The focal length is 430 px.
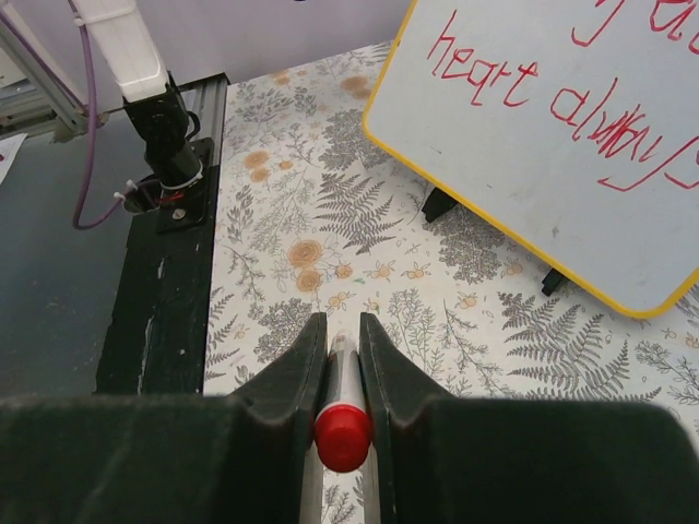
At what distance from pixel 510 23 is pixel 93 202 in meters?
0.616

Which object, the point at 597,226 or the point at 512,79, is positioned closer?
the point at 597,226

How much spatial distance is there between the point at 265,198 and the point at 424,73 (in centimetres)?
25.4

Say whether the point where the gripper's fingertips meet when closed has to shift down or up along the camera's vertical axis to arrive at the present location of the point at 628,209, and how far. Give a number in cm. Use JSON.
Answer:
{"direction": "up", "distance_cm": 6.5}

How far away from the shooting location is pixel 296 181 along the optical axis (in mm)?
578

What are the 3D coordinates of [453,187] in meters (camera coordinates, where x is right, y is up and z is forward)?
(0.104, 0.080, 0.431)

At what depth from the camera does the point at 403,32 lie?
43.9 cm

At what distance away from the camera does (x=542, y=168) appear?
374mm

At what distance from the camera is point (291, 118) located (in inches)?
26.73

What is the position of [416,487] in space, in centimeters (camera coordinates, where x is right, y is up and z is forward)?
(0.8, -2.6, 5.0)

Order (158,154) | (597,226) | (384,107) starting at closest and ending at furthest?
(597,226) → (384,107) → (158,154)

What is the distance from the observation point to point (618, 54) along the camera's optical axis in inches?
13.09

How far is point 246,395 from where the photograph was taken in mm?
80

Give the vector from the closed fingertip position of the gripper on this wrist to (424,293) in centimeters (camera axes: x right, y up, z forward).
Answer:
(7.5, -0.7, 27.8)

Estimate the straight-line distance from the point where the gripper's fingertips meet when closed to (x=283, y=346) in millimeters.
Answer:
287

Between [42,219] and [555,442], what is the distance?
799mm

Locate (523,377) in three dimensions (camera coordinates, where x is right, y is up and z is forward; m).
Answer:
(0.145, -0.092, 0.355)

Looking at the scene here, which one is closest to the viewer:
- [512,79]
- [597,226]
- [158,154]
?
[597,226]

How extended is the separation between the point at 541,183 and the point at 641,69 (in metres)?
0.108

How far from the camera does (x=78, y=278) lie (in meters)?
0.552

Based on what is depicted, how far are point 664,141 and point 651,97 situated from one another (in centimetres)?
3.5

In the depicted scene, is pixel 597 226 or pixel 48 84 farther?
pixel 48 84

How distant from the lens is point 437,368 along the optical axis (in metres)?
0.376

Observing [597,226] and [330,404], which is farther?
[597,226]

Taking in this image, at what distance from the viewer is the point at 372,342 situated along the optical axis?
0.117 meters

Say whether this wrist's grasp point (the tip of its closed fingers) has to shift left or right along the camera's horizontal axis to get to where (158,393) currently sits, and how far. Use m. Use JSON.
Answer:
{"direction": "left", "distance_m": 0.187}

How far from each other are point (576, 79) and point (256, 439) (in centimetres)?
41.0
